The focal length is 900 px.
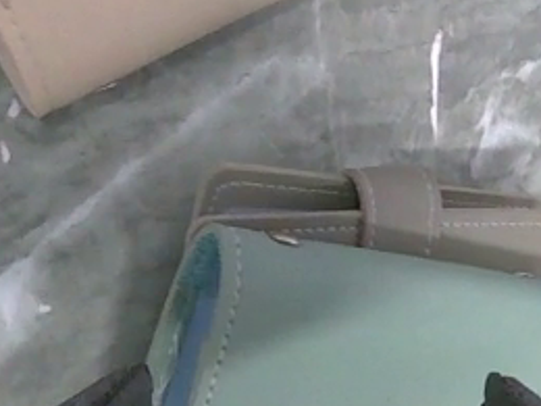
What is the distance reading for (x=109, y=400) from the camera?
0.411 ft

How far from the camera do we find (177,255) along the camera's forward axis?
0.216 metres

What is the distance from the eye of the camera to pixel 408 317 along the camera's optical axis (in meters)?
0.196

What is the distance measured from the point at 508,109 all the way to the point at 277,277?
4.23 inches

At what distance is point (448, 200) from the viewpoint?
22.7 centimetres

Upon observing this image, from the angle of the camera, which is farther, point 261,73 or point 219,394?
point 261,73

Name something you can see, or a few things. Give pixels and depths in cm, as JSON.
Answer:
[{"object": "grey-brown wallet", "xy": [388, 205], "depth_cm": 20.8}, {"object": "card holder", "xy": [367, 386], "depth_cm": 19.6}]

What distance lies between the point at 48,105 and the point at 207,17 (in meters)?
0.037

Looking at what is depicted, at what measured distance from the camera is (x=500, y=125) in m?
0.253

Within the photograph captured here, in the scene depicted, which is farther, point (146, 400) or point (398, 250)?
point (398, 250)

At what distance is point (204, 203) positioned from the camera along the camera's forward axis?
203 mm

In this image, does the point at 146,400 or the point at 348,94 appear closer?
the point at 146,400

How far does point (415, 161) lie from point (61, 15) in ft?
0.345

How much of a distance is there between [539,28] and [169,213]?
119mm

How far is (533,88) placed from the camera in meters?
0.256

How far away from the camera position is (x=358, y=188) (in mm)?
209

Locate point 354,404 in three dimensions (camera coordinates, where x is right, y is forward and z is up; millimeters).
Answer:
(19, 197, -45)

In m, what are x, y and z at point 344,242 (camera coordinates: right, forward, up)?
(0.017, 0.204, -0.009)
